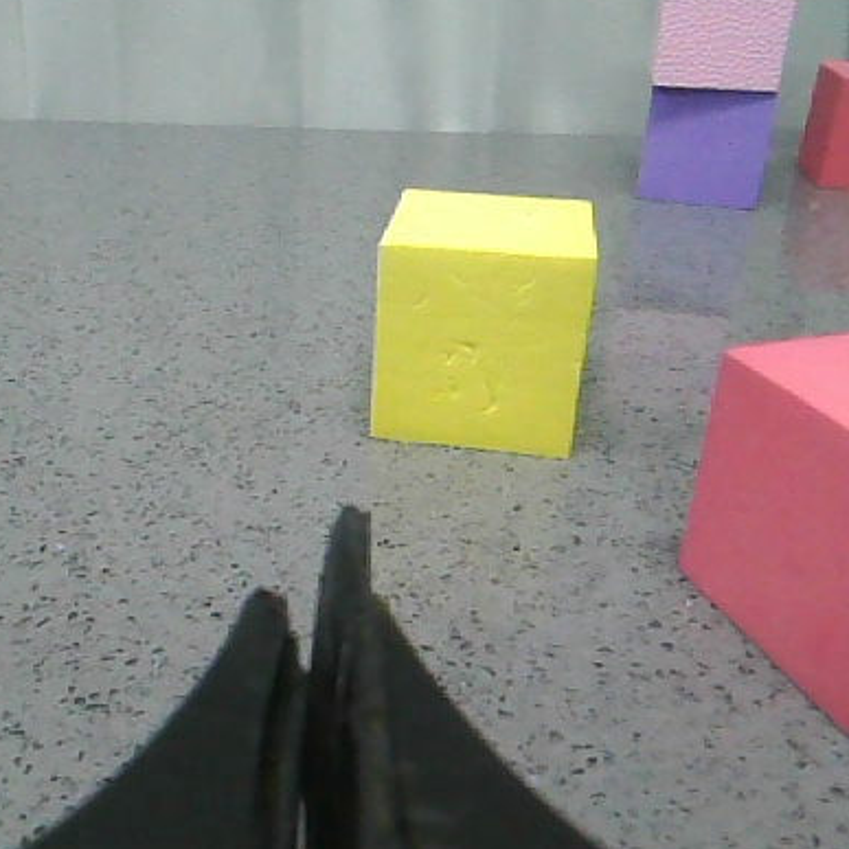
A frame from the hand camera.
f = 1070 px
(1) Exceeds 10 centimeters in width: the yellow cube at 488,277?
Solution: Nope.
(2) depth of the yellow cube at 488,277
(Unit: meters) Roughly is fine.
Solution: About 0.30 meters.
